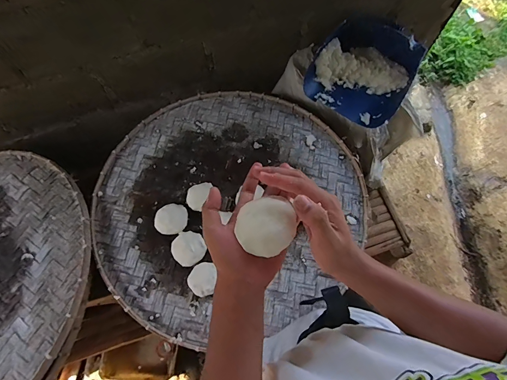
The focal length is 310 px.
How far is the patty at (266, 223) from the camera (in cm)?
36.7
